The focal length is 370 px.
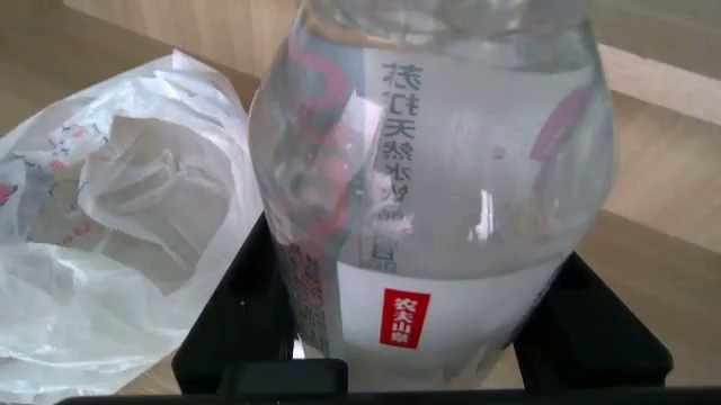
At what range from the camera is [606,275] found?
1.285 ft

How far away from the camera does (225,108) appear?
0.33 metres
